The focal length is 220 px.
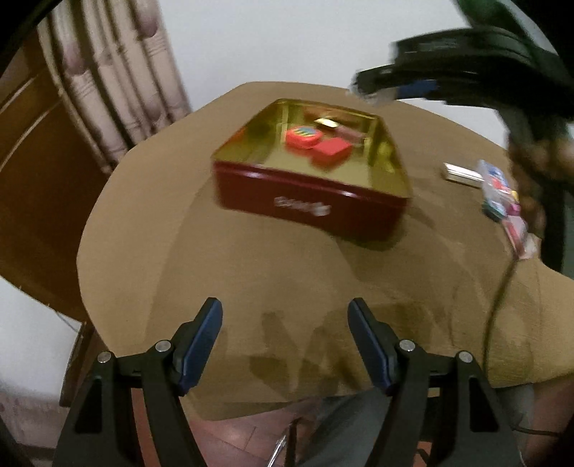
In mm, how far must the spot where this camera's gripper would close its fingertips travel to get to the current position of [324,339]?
60

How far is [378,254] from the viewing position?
20.3cm

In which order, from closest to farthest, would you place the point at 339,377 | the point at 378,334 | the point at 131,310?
the point at 378,334
the point at 339,377
the point at 131,310

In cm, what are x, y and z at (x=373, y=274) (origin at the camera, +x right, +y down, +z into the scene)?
(8.2, 2.8, 19.1)

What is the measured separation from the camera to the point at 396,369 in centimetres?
6.3

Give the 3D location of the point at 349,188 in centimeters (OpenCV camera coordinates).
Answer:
(5.0, -4.3, 16.2)

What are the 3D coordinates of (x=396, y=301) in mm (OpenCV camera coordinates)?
(101, 51, 178)

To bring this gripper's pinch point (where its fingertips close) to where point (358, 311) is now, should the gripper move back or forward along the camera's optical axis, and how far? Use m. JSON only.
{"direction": "back", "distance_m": 0.035}

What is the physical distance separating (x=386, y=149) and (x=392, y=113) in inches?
10.62

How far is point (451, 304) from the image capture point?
172mm

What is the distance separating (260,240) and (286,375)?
0.385 feet

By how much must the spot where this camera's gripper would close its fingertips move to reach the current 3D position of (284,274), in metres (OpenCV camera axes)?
(0.000, -0.010, 0.056)

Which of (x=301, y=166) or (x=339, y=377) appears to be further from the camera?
(x=301, y=166)

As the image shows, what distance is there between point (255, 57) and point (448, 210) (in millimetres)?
686

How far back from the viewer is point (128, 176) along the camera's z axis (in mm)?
272

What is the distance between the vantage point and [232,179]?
7.14 inches

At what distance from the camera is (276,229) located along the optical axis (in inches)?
8.10

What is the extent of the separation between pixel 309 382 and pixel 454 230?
246 mm

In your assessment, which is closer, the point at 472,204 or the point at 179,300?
the point at 179,300

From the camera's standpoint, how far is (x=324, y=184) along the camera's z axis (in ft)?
0.541

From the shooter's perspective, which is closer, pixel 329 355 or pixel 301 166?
pixel 329 355

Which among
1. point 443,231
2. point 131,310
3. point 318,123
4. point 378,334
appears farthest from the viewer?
point 318,123

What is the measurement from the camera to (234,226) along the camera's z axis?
0.681ft

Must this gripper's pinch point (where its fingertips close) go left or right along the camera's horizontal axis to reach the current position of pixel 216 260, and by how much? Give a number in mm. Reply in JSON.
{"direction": "left", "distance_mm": 61}

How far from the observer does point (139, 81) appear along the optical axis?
49.2 cm

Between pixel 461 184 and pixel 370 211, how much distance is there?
26.0 cm
